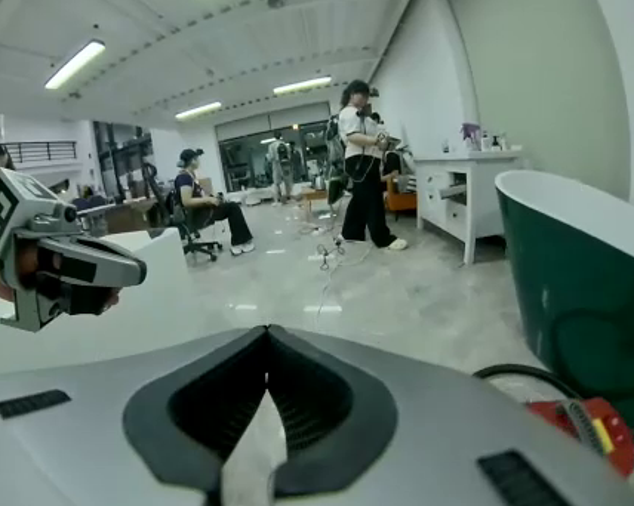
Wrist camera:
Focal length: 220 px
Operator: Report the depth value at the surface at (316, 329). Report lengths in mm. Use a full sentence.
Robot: The surface at (316, 329) sits 1148 mm from the camera.
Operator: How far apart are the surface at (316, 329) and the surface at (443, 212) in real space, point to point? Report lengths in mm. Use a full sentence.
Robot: The surface at (316, 329) and the surface at (443, 212) are 1415 mm apart.
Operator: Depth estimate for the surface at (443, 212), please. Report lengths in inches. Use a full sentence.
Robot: The distance from the camera to the surface at (443, 212) is 70.5 in.
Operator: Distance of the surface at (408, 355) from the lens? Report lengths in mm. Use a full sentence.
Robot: The surface at (408, 355) lies at roughly 928 mm from the camera.
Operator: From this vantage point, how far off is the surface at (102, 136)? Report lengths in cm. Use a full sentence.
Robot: Looking through the camera, the surface at (102, 136) is about 310.8 cm away.
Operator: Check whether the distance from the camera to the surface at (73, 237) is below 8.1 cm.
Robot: no
